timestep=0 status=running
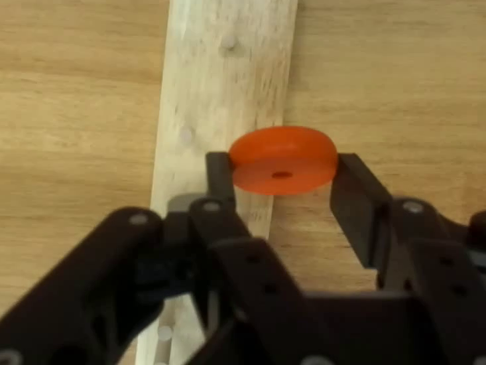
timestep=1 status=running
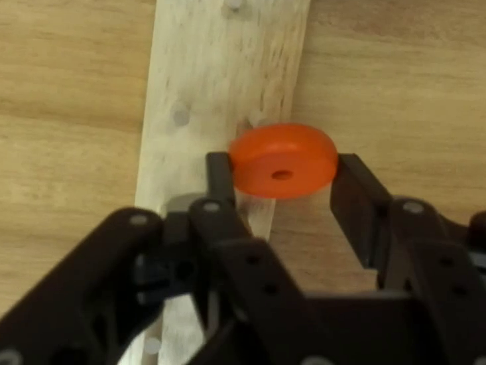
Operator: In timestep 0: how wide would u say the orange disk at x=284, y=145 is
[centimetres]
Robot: About 3.6 centimetres.
